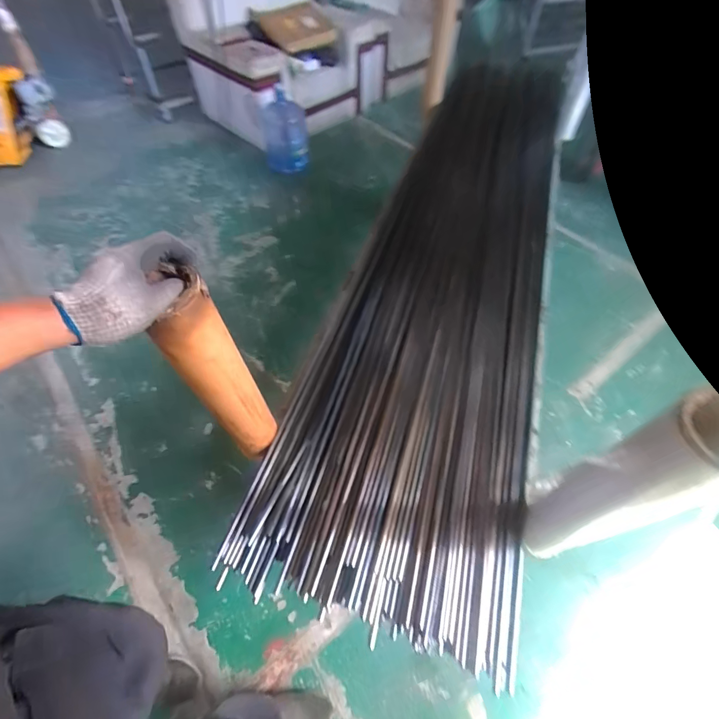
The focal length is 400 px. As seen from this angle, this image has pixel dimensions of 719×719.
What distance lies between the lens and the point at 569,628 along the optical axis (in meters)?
1.160

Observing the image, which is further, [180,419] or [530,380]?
[180,419]

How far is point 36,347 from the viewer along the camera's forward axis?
15.07 inches

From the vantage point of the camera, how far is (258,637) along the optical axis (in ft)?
3.791

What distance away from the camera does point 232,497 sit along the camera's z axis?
1.367 m

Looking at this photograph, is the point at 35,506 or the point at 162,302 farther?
the point at 35,506

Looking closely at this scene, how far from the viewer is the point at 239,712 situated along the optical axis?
36.07 inches

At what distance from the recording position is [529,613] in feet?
3.986

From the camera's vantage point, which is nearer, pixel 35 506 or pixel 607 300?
pixel 35 506

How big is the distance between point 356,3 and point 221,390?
2438mm

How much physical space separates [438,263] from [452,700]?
3.910 ft

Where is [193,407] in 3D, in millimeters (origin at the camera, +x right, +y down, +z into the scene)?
(-661, 191, 1575)

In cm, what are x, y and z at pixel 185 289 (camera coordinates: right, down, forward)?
(-21.2, -8.5, 48.0)

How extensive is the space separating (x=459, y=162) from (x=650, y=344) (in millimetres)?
1064

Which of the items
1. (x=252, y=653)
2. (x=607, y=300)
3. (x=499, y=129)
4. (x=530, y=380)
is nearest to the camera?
(x=530, y=380)

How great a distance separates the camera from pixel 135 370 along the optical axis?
1.654m

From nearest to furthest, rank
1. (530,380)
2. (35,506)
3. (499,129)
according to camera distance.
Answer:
(530,380) < (35,506) < (499,129)

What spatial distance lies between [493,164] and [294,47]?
1.558 metres

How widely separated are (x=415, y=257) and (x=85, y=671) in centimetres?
104.7

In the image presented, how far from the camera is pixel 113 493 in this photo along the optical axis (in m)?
1.359

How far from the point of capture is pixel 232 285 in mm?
1992

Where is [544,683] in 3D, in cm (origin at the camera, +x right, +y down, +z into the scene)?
(50.6, 88.6, 108.0)

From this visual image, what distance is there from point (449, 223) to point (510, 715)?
1354 mm
